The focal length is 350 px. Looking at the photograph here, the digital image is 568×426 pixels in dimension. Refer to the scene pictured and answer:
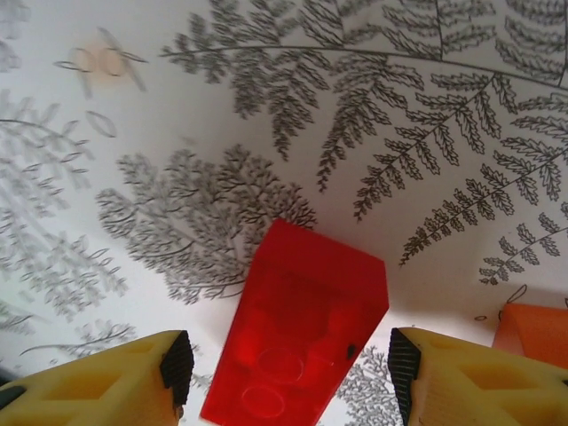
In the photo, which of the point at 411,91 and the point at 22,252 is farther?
the point at 22,252

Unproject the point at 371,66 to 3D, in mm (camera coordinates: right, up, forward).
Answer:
(19, 33, 78)

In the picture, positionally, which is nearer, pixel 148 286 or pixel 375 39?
pixel 375 39

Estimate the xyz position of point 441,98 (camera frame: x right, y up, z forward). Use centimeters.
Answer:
(3.5, 2.6, 7.8)

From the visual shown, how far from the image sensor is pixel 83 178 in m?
0.106

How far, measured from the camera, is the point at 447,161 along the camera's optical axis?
0.083m

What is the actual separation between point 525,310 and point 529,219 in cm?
2.6

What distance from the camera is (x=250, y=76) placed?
0.277ft

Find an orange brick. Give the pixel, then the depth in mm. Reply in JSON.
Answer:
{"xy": [533, 333], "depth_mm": 87}

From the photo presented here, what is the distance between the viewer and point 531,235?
86mm

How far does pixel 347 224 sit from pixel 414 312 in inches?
1.35

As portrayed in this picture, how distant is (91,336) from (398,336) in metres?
0.118

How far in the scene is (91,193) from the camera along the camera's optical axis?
4.24 inches

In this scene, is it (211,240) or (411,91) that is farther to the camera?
(211,240)

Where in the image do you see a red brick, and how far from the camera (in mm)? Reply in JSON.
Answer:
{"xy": [297, 328], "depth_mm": 83}

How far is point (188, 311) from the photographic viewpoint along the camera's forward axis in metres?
0.120

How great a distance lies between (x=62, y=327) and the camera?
0.449ft

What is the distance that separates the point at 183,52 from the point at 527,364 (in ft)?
0.338

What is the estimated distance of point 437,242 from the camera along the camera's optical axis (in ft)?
0.301
